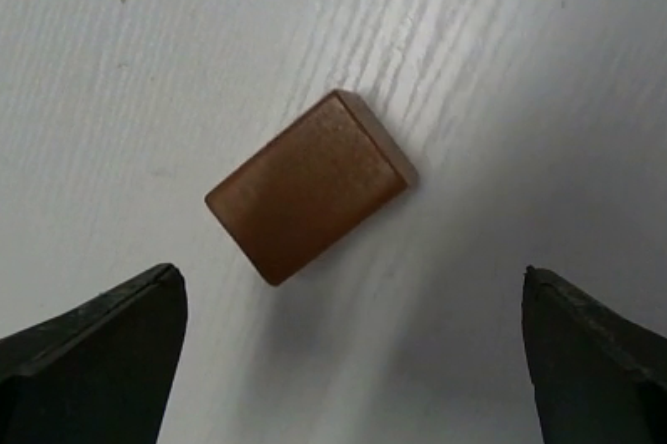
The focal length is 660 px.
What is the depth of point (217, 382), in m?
0.20
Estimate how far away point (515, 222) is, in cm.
18.4
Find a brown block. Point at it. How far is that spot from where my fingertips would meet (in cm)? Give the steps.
Where the fingertips would meet: pixel (350, 283), depth: about 14.9 cm
Brown block: pixel (309, 186), depth: about 16.1 cm
Ahead = object depth - fingertip depth = 16.1 - 14.9 = 1.2 cm
Right of the fingertips: about -1.1 cm
Down from the fingertips: about -2.2 cm
Straight-line distance = sqrt(ahead^2 + right^2 + down^2) = sqrt(1.2^2 + (-1.1)^2 + (-2.2)^2) = 2.7 cm
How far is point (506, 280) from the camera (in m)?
0.19
